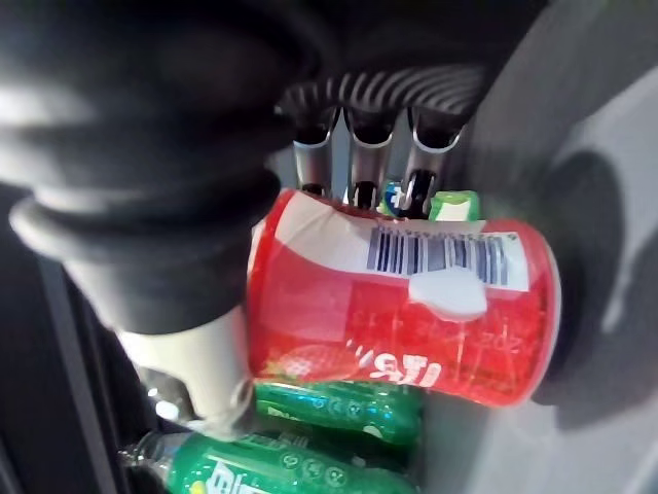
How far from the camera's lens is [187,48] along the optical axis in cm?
3.7

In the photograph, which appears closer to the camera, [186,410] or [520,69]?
[186,410]

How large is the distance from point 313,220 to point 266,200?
0.035 m

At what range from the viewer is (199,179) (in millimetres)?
45

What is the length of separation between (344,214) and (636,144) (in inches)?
2.90

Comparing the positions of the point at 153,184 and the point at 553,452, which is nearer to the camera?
the point at 153,184

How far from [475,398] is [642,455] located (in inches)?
1.43

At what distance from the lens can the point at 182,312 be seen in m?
0.061

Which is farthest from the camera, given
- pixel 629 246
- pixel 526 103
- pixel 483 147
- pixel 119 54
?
pixel 483 147

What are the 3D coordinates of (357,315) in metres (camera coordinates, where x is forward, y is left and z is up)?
(0.085, -0.010, -0.016)

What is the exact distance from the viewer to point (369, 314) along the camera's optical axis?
0.085 meters

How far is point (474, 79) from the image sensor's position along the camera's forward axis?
6.5 cm

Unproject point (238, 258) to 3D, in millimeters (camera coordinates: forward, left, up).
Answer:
(61, 16, 0)

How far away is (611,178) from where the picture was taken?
0.265 ft

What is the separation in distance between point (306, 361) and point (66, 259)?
0.060 metres

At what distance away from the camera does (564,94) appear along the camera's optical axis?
103mm

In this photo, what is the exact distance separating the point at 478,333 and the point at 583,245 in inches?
1.66

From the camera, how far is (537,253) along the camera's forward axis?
8.7cm

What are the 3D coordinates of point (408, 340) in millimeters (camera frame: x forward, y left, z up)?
(85, -24, -22)

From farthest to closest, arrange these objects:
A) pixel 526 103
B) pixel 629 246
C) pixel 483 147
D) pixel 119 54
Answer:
pixel 483 147, pixel 526 103, pixel 629 246, pixel 119 54

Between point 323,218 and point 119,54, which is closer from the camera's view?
point 119,54

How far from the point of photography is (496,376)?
0.085 metres

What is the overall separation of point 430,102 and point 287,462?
9.37 inches
